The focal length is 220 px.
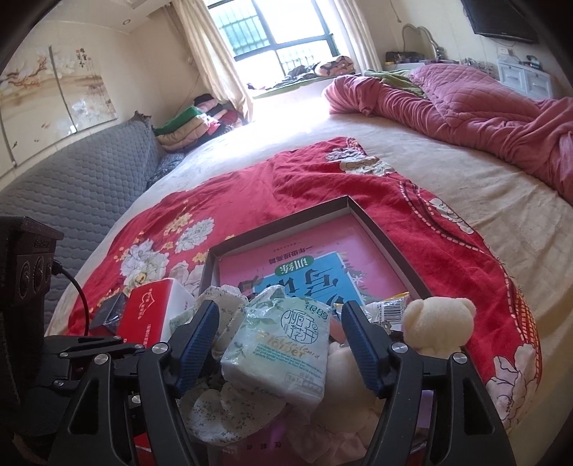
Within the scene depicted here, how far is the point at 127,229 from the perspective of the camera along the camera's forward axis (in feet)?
2.113

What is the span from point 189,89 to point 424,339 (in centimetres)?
310.2

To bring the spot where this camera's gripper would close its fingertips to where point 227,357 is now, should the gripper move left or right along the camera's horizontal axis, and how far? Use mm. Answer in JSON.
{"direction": "left", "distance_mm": 29}

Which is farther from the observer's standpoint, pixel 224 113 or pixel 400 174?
pixel 224 113

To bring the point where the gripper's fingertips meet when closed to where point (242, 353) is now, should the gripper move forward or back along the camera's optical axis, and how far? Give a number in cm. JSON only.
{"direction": "back", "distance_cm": 2.9}

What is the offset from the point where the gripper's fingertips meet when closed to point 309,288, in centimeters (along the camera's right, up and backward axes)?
(3.0, -1.2, -11.8)

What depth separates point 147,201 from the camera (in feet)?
2.975

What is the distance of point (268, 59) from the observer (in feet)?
8.285

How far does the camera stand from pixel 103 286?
1.463 feet

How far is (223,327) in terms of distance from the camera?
0.433ft

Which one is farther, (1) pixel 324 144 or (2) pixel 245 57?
(2) pixel 245 57

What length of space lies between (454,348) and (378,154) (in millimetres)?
484

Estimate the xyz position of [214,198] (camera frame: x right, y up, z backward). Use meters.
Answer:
(-0.187, 0.131, -0.581)

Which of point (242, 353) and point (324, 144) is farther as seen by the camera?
point (324, 144)

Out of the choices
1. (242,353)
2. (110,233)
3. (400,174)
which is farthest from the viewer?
(110,233)

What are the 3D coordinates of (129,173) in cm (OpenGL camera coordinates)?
(-101.3, 47.7, -115.6)

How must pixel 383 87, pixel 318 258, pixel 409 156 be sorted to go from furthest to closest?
pixel 383 87 → pixel 409 156 → pixel 318 258

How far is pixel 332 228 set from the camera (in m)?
0.309

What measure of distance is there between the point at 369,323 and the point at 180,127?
209.4cm

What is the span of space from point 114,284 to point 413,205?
64.5cm

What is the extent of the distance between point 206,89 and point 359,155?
8.627 feet

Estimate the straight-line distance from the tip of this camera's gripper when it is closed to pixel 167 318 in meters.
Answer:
0.125

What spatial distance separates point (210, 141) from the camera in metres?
1.615

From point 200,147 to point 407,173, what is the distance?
5.431 ft

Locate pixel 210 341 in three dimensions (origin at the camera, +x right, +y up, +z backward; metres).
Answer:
(-0.037, -0.049, -0.102)

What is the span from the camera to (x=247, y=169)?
66.1 cm

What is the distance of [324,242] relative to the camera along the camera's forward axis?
0.295m
